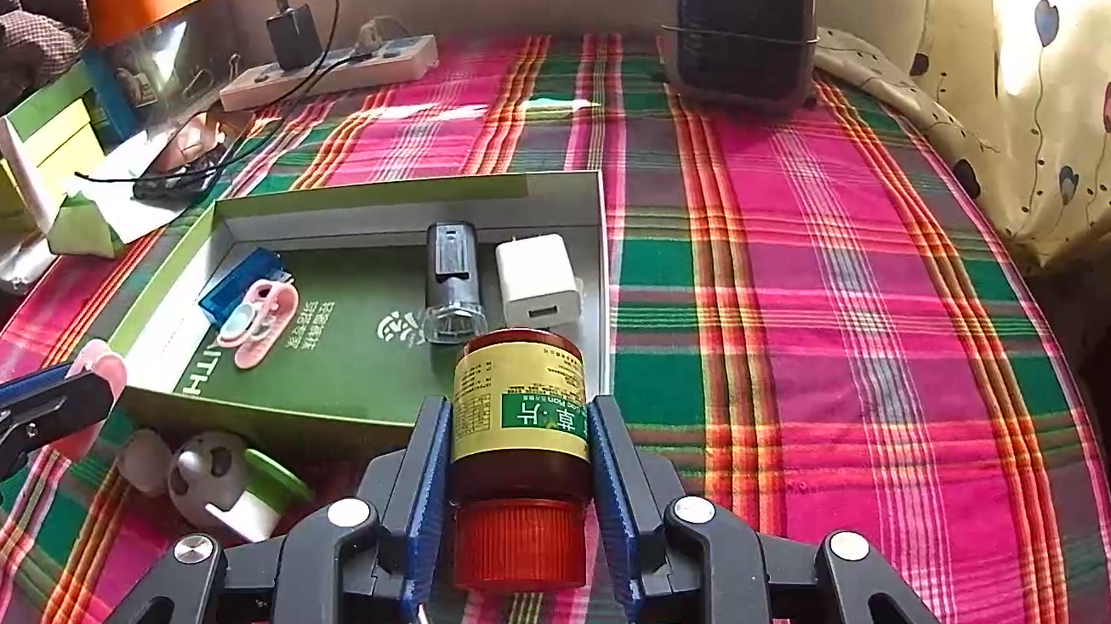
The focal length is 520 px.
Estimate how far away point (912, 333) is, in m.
0.20
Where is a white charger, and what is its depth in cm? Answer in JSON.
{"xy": [538, 283], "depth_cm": 22.0}
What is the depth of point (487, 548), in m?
0.09
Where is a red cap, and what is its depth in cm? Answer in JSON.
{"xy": [509, 544], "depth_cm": 8.9}
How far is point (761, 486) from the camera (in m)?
0.16
